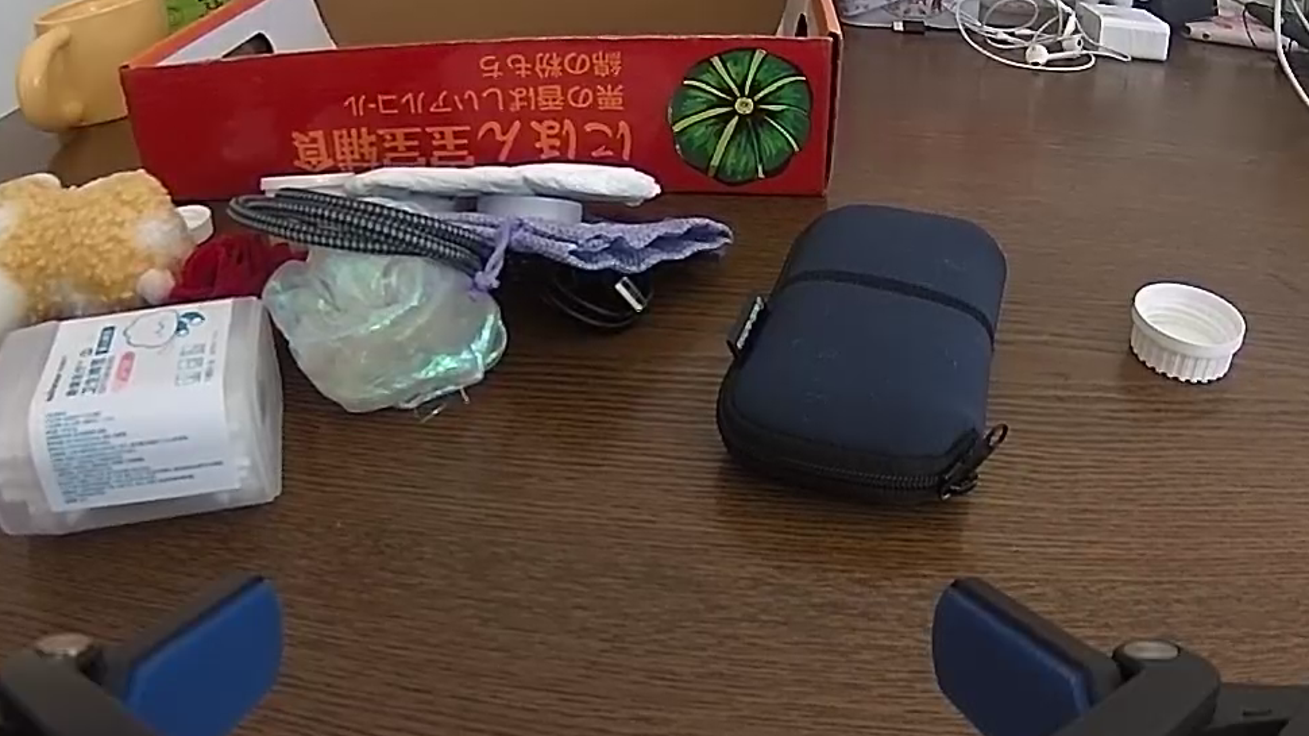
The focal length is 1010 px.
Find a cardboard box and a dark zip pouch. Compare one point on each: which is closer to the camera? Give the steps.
Cardboard box: at (687, 65), depth ≈ 39.4 cm
Dark zip pouch: at (860, 382), depth ≈ 25.6 cm
Comparison: 25.6 < 39.4
Closer: dark zip pouch
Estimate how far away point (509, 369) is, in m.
0.319
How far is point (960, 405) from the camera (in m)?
0.251
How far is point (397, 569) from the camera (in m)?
0.243
